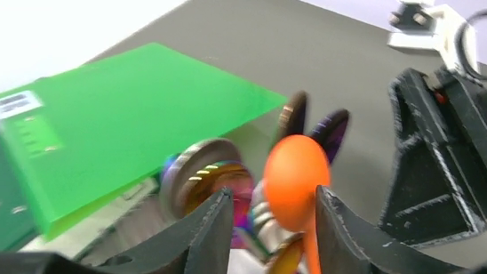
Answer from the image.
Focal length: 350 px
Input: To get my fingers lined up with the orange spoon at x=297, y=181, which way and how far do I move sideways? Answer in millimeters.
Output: Roughly 10 millimeters right.
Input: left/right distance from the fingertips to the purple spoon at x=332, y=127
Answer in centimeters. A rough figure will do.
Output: 3 centimeters right or so.
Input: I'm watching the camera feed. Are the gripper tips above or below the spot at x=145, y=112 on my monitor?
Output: In the image, the gripper tips are below the spot at x=145, y=112.
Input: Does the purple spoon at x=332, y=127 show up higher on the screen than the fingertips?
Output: Yes.
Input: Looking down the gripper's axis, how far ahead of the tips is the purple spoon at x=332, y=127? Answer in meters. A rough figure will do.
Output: 0.04 meters ahead.
